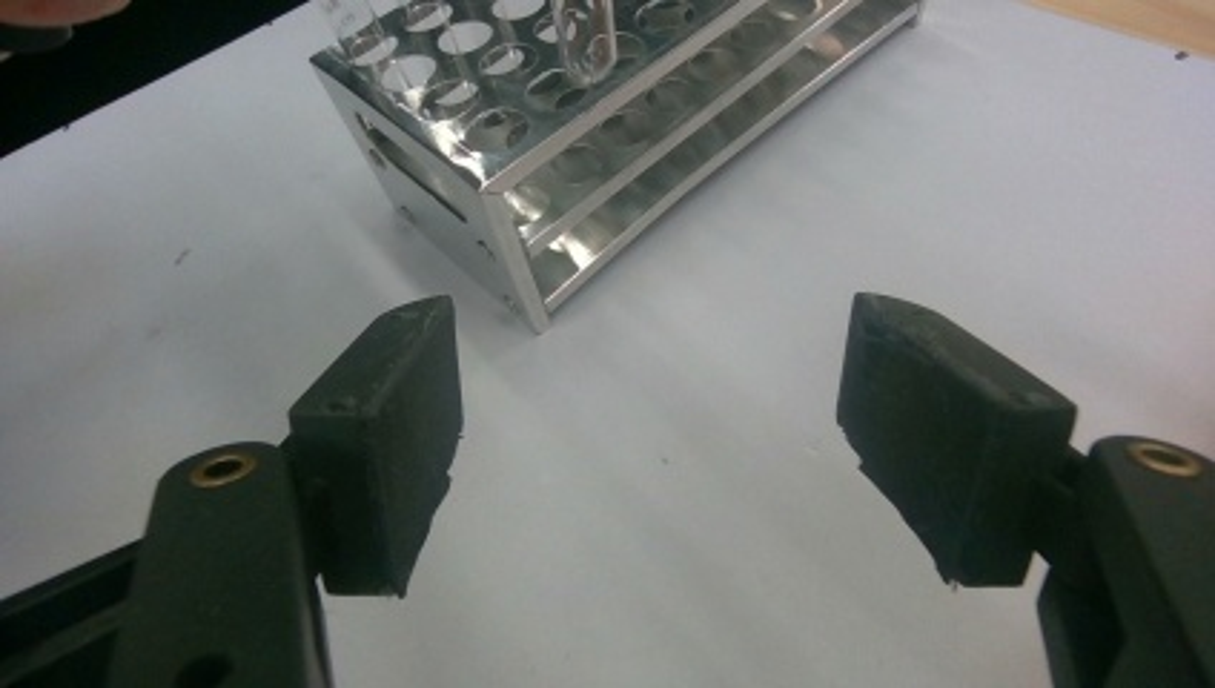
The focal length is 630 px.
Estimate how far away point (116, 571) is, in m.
0.06
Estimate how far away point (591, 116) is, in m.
0.18
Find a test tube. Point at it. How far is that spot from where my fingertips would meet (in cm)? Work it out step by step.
Where the fingertips would meet: at (656, 380), depth ≈ 11.2 cm
Test tube: at (583, 44), depth ≈ 19.5 cm
Ahead = object depth − fingertip depth = 19.5 − 11.2 = 8.3 cm
Right of the fingertips ≈ -1.6 cm
Down from the fingertips ≈ -10.0 cm
Straight-line distance = √(ahead² + right² + down²) = √(8.3² + (-1.6)² + (-10.0)²) = 13.1 cm
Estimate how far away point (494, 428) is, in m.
0.21
